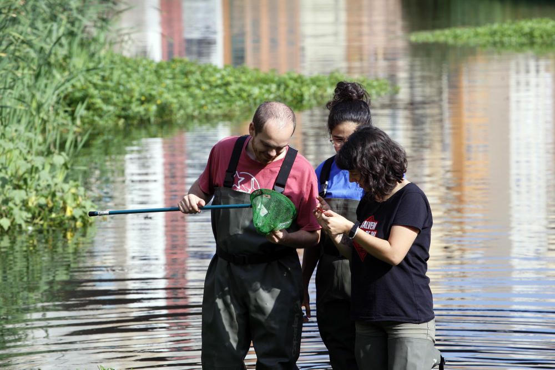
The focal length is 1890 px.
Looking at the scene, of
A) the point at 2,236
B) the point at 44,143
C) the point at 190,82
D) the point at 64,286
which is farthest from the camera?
the point at 190,82

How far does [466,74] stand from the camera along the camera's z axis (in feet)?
140

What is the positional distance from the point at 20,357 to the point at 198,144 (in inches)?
640

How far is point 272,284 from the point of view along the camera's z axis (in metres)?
8.59

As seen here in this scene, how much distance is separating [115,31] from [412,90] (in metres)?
9.08

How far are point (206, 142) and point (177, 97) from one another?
6710 mm

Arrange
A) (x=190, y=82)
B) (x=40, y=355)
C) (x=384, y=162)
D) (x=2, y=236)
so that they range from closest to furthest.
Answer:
(x=384, y=162)
(x=40, y=355)
(x=2, y=236)
(x=190, y=82)

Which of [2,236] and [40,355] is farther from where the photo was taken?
[2,236]

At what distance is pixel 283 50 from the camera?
190ft

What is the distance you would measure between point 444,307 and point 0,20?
640cm

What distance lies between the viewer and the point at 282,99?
36000 mm

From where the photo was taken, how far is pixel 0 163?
1783 centimetres

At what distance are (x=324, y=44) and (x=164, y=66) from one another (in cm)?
2266

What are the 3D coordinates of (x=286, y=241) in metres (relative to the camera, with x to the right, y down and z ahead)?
(0.04, 0.25, 8.35)

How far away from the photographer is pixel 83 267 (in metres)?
15.7

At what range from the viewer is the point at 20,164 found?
59.4ft

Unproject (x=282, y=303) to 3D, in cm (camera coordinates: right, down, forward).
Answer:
(2, 54, 859)

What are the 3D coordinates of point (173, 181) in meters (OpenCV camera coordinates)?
(-1.23, -0.05, 22.27)

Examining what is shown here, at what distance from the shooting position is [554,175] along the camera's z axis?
21844 mm

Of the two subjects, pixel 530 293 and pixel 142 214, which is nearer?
pixel 530 293

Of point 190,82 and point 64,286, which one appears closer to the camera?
point 64,286

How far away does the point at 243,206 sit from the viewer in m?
8.31

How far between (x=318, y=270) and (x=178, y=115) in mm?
24368
